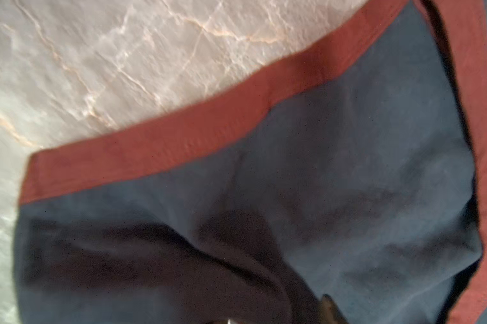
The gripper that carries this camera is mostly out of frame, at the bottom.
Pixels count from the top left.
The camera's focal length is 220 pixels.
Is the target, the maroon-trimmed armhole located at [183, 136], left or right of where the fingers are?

Left.

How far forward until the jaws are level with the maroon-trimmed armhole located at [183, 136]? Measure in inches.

Approximately 1.7 in.

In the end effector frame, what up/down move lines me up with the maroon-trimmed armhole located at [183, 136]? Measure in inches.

2.4 in up.

